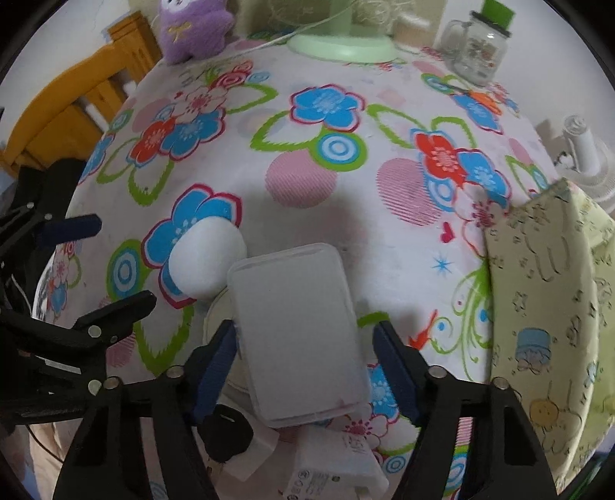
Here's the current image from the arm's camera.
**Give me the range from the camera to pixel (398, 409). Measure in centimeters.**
12.5 cm.

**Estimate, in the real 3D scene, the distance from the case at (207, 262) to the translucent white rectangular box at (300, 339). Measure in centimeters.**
7.5 cm.

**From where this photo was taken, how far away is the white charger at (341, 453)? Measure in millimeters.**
94 mm.

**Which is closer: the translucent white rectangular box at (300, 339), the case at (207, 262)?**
The translucent white rectangular box.

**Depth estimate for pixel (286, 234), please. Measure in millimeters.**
159 mm.

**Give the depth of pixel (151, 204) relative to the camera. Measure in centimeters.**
16.9 cm.

